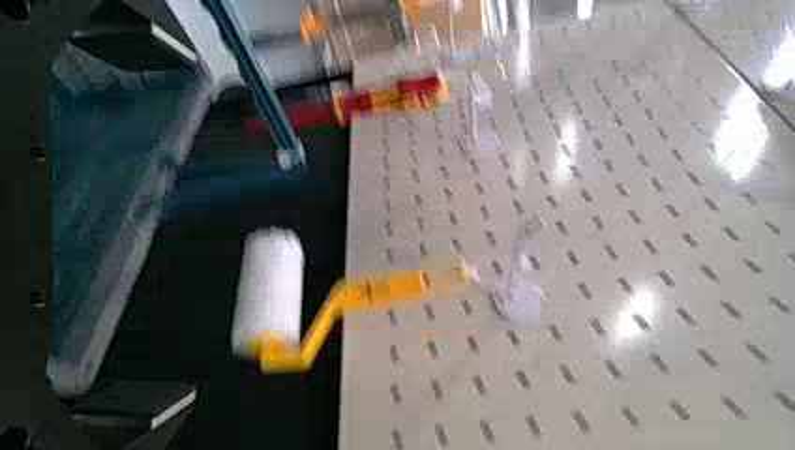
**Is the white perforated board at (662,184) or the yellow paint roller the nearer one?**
The yellow paint roller.

